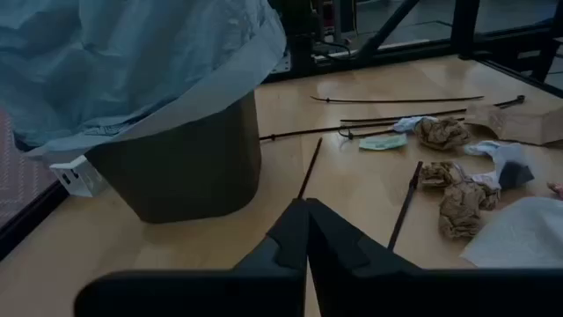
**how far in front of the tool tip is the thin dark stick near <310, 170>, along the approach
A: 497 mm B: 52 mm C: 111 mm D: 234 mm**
D: 234 mm

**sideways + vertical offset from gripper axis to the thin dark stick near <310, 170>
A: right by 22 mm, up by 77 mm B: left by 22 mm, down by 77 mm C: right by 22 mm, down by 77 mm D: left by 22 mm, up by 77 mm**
C: right by 22 mm, down by 77 mm

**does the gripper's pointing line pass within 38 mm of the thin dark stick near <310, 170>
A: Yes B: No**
B: No

